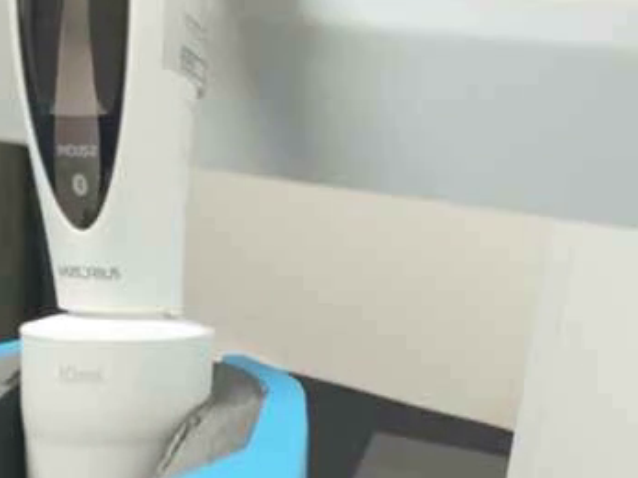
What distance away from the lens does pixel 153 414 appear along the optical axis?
0.368ft

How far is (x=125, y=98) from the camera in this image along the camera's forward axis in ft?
0.37

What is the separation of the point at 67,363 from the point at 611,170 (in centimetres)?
12.2

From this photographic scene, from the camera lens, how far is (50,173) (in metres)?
0.12

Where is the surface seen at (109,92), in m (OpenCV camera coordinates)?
(-0.028, -0.019, 0.113)

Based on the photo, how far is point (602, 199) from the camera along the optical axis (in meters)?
0.18

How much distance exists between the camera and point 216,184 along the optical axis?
1.23 meters

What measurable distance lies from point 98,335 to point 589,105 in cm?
11.8

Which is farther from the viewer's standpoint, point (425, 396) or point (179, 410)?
point (425, 396)

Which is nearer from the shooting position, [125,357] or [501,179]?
[125,357]

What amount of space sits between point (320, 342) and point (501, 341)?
282 mm

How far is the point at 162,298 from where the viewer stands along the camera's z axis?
12.0 centimetres

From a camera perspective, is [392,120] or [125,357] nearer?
[125,357]

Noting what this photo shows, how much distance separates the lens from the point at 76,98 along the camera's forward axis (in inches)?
4.47

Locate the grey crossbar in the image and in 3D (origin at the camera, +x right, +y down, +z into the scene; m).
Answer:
[524,103], at (0.046, -0.030, 0.181)

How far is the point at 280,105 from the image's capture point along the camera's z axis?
0.663ft

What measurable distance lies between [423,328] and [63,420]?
1.04 meters

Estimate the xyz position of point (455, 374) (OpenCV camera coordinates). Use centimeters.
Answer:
(19.5, 19.5, 112.8)
